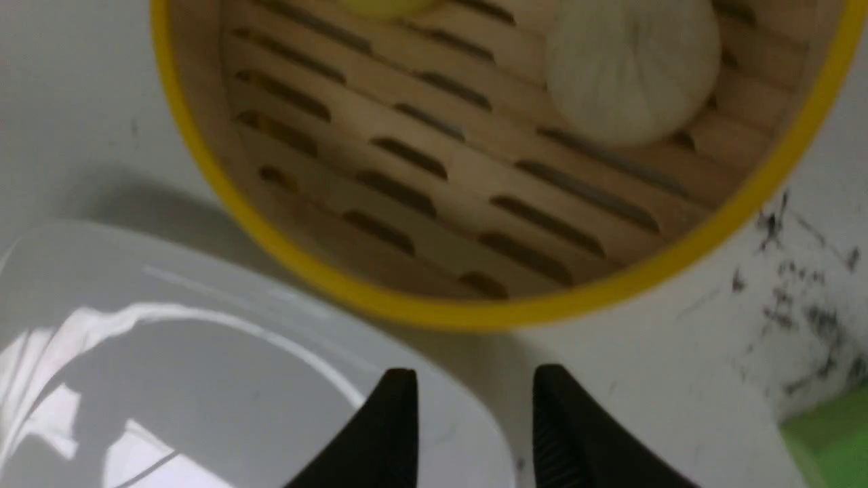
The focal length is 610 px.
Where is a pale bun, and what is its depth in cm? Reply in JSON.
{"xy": [630, 75], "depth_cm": 21.1}
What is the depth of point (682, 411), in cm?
22.8
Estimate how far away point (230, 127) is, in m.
0.240
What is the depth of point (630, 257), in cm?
20.6
